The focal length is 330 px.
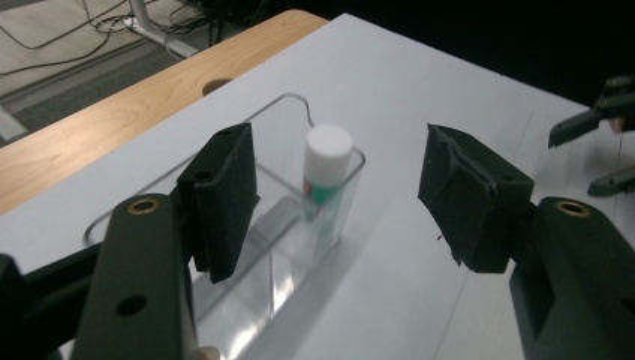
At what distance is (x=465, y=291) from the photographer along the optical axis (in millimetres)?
230

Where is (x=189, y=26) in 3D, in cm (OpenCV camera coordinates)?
(-65.5, -78.6, 165.0)

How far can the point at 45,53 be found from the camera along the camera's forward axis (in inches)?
55.36

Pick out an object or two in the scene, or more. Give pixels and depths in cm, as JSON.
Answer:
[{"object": "white cap", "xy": [327, 168], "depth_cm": 18.4}]

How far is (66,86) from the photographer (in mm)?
1283

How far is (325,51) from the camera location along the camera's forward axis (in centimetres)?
42.7

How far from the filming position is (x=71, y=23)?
5.207 feet

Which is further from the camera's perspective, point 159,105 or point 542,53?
point 542,53

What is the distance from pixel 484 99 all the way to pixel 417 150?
0.14 metres

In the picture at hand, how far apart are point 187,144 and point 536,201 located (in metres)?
0.32

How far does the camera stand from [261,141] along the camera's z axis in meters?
0.19

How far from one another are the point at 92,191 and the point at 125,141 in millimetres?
78

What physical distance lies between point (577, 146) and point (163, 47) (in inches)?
65.30

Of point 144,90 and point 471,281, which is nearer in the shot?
point 471,281

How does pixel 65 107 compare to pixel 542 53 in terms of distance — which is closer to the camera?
pixel 542 53

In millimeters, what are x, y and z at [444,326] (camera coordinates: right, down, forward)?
(83, 96, 213)

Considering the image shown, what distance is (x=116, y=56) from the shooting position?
144.8cm

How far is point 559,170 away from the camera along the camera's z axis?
1.062 feet
